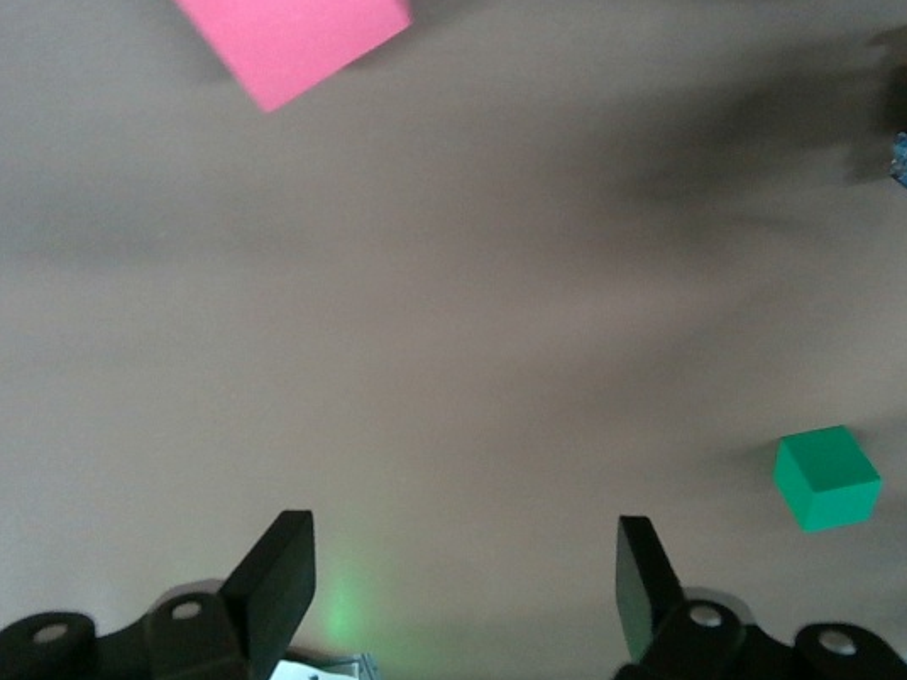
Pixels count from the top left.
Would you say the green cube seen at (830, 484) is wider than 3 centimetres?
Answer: yes
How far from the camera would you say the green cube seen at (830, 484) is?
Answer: 44.4 centimetres
